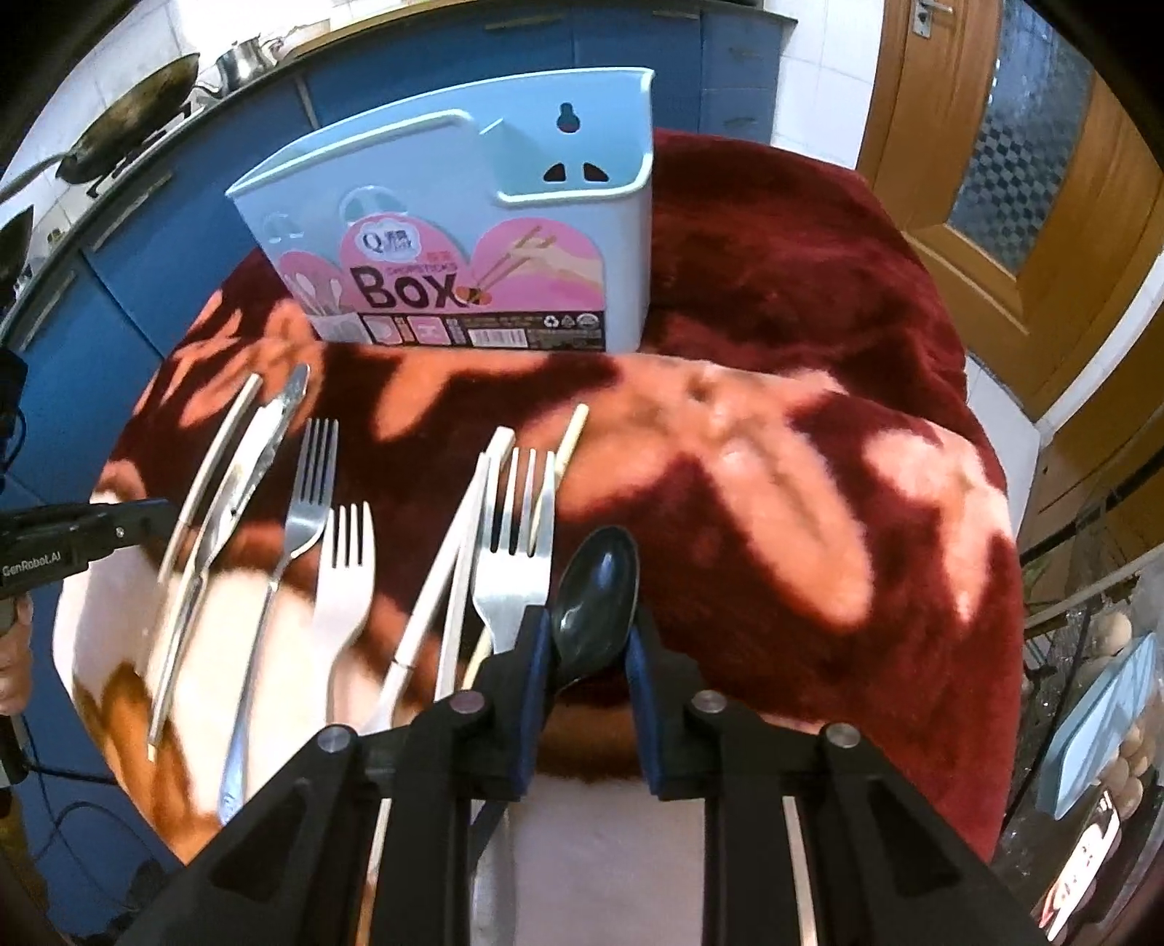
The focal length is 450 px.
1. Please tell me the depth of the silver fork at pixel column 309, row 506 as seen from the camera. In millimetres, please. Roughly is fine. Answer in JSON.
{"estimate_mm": 156}
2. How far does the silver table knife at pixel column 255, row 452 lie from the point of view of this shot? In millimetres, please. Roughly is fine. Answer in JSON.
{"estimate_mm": 168}
